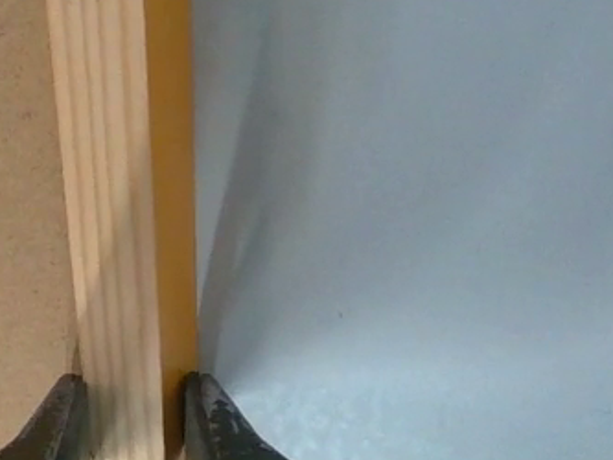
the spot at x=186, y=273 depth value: 13.5 centimetres
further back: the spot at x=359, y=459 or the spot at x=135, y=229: the spot at x=359, y=459
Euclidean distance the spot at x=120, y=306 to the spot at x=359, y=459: 5.3 centimetres
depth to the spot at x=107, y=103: 11.9 centimetres
